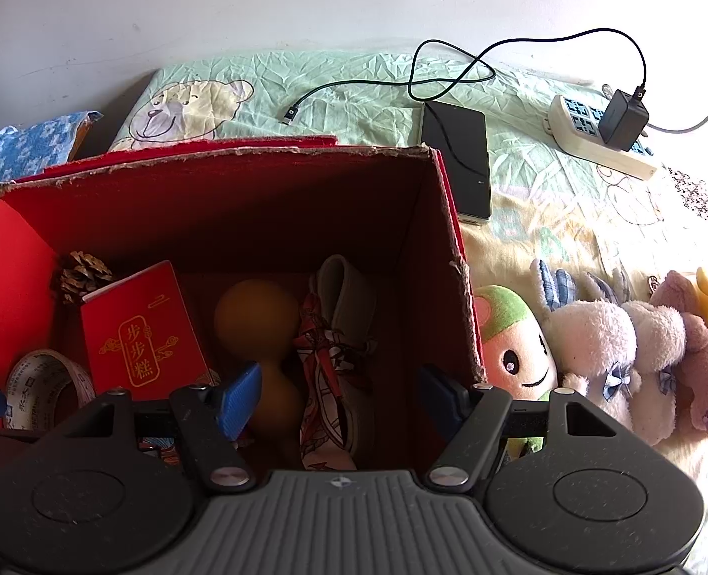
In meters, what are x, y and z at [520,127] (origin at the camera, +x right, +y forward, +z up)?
(0.207, 0.396, 0.195)

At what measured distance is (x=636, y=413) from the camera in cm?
21.1

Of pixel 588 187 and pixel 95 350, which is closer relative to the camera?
pixel 95 350

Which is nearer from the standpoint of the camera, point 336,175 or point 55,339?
point 336,175

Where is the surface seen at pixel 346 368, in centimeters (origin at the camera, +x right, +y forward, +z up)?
(-0.4, 21.5, -4.7)

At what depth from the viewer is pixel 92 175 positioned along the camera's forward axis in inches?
6.64

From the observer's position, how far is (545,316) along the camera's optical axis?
253mm

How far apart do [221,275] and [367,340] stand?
0.403 ft

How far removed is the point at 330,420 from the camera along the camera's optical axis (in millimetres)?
200

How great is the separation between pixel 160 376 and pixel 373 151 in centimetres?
17.8

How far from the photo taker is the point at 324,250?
0.254 metres

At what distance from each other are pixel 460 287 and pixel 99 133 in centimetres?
70.2

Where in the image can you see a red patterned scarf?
(330, 367)

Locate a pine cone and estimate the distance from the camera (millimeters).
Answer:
(83, 273), 221 millimeters

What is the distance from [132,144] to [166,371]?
30.8 centimetres

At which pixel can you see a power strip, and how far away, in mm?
(591,148), 359 mm

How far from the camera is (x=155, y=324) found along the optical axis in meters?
0.214

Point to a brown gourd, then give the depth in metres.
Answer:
[255, 317], 0.214 metres

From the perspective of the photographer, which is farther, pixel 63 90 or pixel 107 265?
pixel 63 90

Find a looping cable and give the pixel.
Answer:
(466,68)

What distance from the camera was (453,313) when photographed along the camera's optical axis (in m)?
0.152

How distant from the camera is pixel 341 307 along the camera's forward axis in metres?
0.227

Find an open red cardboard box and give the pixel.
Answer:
(5, 273)
